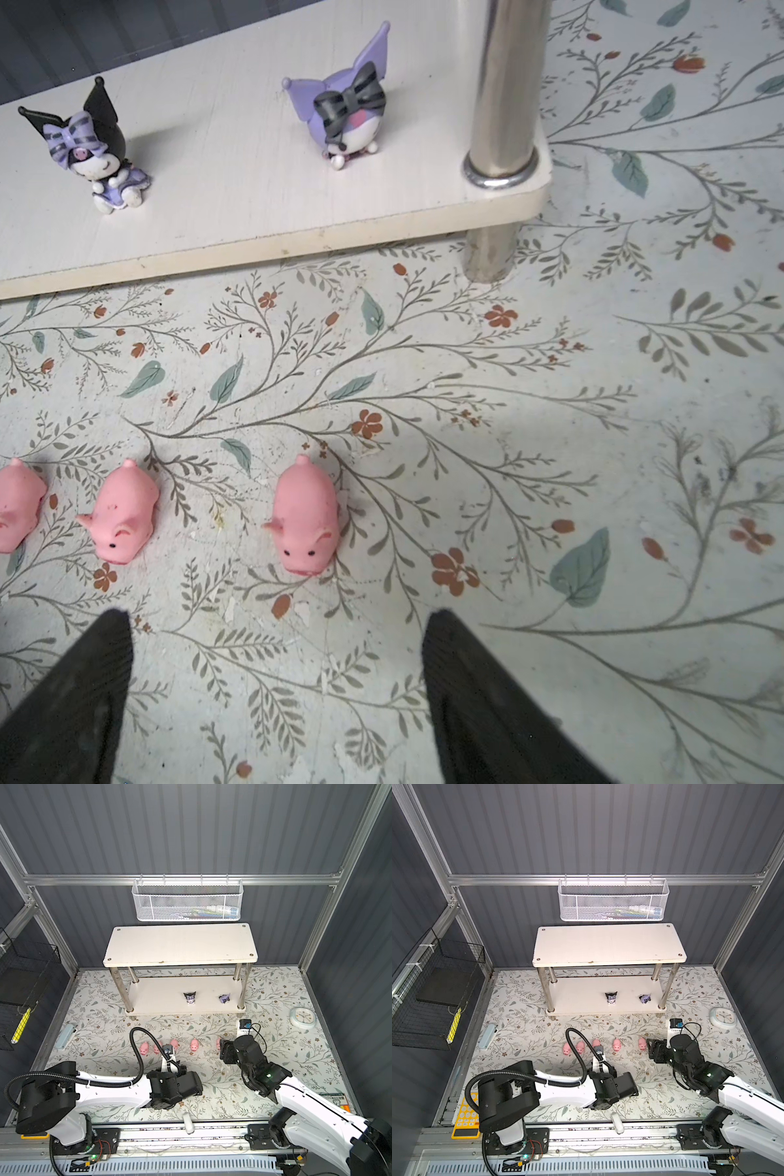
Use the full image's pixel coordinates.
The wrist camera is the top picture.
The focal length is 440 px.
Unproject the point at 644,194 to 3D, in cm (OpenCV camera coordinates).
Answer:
(13.2, -10.2, 28.3)

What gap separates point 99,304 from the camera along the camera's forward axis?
11.41 inches

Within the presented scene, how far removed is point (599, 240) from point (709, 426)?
0.340ft

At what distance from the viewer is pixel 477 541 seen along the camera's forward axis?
0.21 metres

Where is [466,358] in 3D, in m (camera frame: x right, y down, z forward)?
(0.035, -0.017, 0.250)

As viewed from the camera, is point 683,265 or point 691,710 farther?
point 683,265

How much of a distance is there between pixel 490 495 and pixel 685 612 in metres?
0.07

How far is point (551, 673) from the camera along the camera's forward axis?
0.19m

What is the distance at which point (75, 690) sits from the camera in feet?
0.20

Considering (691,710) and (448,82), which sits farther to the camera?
(448,82)

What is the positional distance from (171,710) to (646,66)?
1.443 feet

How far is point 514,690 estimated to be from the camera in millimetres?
77

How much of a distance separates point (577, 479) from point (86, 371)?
29.5 cm

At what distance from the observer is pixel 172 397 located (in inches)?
9.95

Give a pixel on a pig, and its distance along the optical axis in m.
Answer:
(304,517), 0.194 m

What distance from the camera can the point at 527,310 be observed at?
0.849 ft

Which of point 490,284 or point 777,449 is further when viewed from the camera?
point 490,284

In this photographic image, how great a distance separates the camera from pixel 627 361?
243 mm
